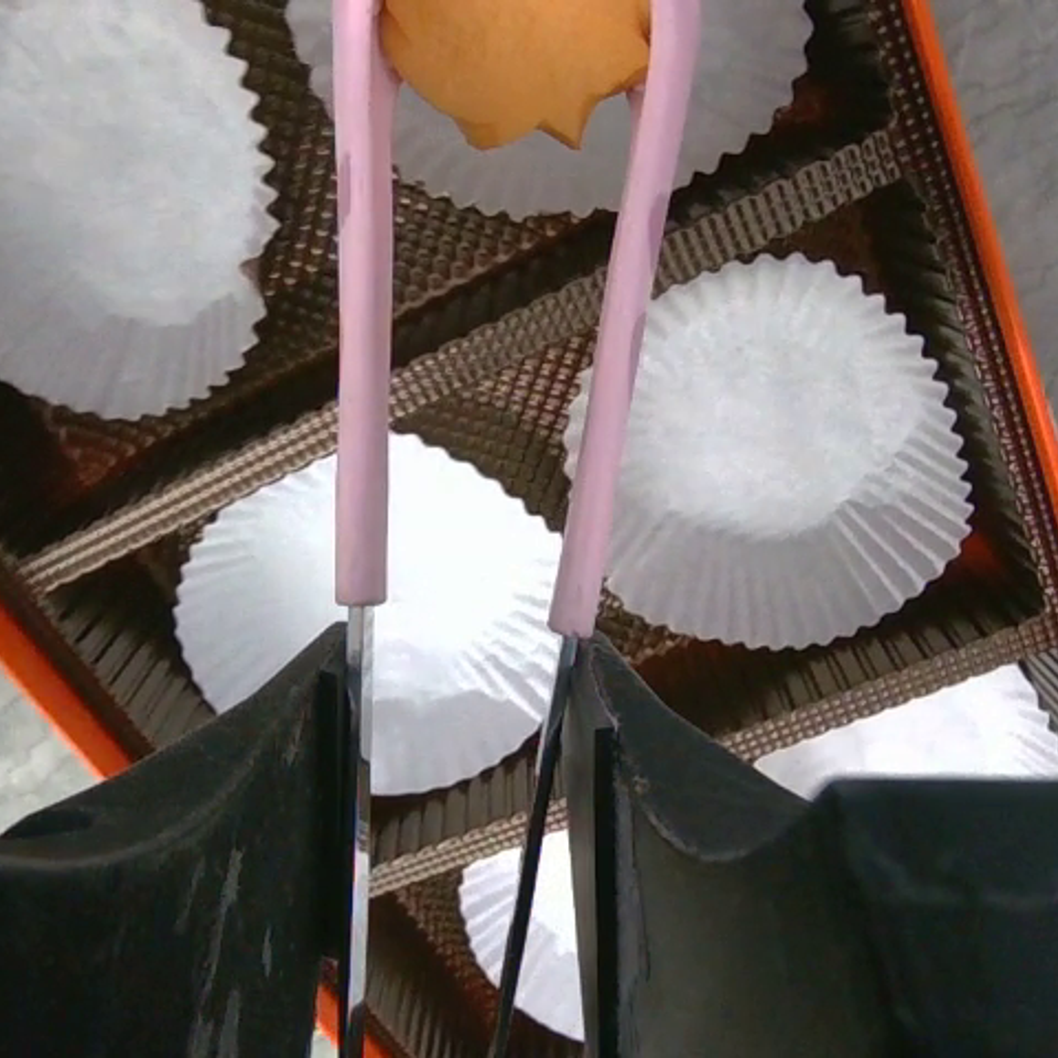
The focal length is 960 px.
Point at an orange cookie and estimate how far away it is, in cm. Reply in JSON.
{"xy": [514, 56], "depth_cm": 12.6}
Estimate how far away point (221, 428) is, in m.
0.201
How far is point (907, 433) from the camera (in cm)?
20.9
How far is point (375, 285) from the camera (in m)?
0.124
